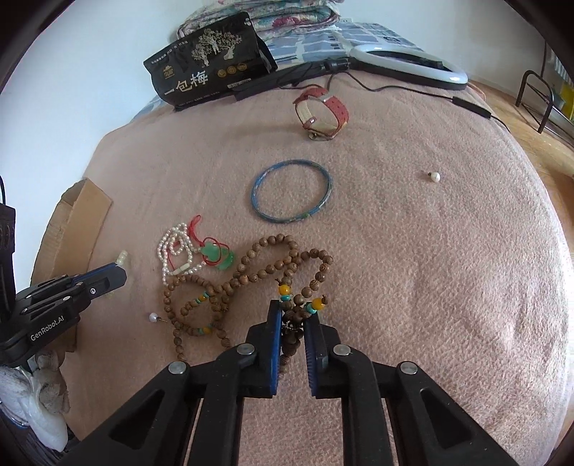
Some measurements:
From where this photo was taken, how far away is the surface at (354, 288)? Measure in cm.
Around 14.0 cm.
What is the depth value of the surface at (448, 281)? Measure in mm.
125 mm, roughly.
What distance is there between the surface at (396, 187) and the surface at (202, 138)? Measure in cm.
I get 26.0 cm.
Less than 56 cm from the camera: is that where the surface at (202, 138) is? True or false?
True
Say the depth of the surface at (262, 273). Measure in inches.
About 6.2 in from the camera.
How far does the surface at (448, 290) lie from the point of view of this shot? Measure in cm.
Looks like 12.3 cm.
